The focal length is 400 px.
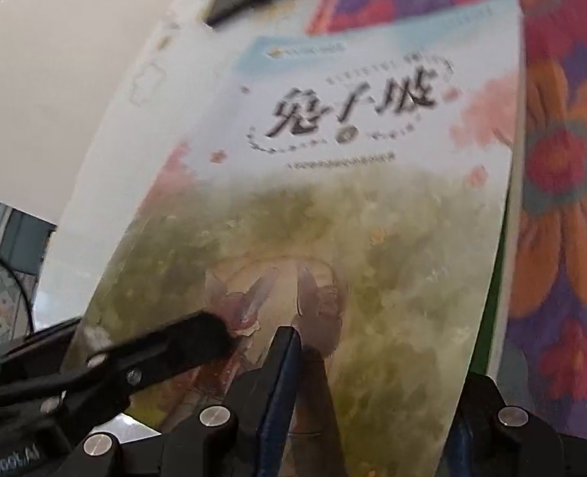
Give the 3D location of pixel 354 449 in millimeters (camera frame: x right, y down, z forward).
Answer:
(15, 58, 99)

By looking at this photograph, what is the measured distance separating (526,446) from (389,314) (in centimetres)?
5.9

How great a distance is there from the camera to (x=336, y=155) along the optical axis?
0.503 ft

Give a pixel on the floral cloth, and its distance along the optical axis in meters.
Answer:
[582,232], 0.122 meters

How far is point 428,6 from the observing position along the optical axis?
20.7 centimetres

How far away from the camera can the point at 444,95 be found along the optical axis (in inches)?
5.60

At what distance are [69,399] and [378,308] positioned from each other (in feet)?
0.321

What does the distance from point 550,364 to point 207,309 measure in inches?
4.94

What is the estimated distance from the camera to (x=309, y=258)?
0.447 ft

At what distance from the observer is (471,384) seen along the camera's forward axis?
0.087 m

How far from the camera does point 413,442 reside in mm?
90

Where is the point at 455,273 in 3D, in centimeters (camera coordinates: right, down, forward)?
(4.7, 1.1, 11.0)

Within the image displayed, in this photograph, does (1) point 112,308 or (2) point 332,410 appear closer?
(2) point 332,410

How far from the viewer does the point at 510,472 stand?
5.9cm

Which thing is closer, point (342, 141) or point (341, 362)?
point (341, 362)

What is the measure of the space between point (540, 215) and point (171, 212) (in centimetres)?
15.6

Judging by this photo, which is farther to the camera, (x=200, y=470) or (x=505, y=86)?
(x=505, y=86)

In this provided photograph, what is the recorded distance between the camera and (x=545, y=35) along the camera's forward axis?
0.502 ft
